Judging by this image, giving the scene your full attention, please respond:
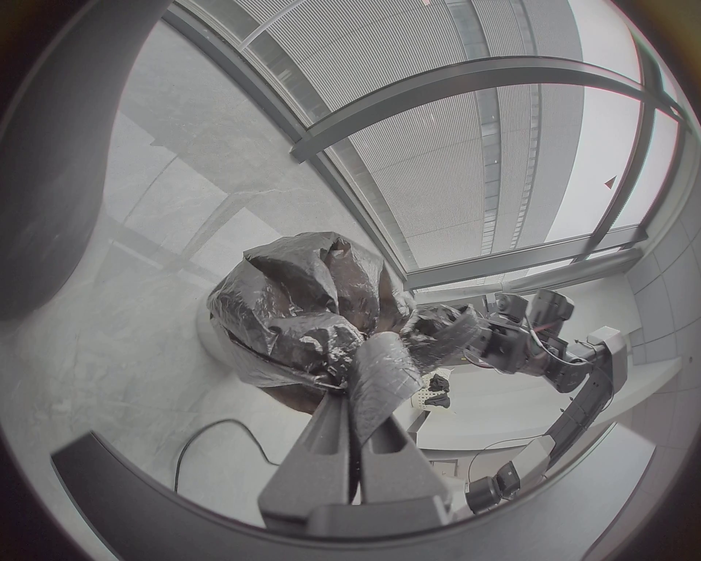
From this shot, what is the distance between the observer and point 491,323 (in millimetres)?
201

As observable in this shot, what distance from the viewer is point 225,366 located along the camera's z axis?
1.004 ft

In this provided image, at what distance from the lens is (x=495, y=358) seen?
0.19m

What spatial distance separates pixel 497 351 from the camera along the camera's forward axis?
0.604 feet
